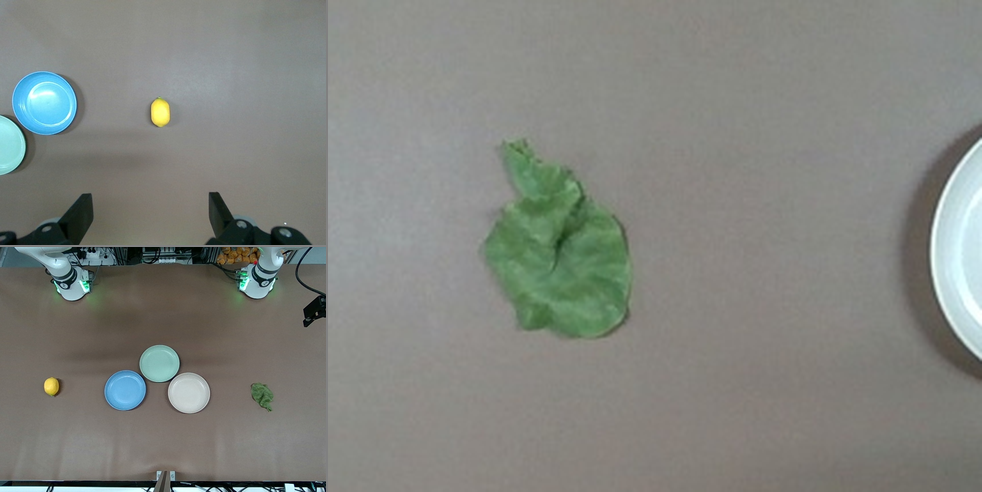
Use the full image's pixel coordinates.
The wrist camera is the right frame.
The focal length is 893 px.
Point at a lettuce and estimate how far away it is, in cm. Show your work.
Location: (560, 251)
Edges: (547, 329), (575, 176)
Apparent size = √((575 - 547)² + (329 - 176)²) = 156 px
Real size ≈ 11.0 cm
Depth = focal length · real size / apparent size = 893 · 11.0 / 156 = 63.0 cm
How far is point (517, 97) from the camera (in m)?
0.624
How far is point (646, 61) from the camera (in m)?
0.620
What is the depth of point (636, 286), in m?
0.639
